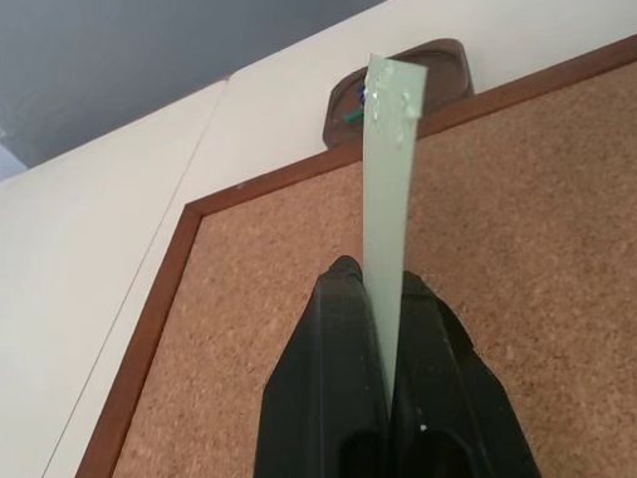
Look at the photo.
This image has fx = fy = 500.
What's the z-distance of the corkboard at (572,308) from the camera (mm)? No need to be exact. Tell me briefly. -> 145 millimetres, roughly.
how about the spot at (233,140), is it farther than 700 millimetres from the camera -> Nope.
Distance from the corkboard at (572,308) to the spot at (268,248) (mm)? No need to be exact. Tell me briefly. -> Close to 137 millimetres.
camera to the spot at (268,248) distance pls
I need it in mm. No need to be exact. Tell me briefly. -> Depth: 238 millimetres.
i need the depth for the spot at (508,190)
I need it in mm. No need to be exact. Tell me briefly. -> The depth is 191 millimetres.
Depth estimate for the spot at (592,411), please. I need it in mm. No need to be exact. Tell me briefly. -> Estimated at 123 millimetres.
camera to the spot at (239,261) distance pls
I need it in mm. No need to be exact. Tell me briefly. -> It's roughly 242 millimetres from the lens.
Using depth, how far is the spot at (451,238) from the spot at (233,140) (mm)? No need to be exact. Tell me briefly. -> 235 millimetres or so.
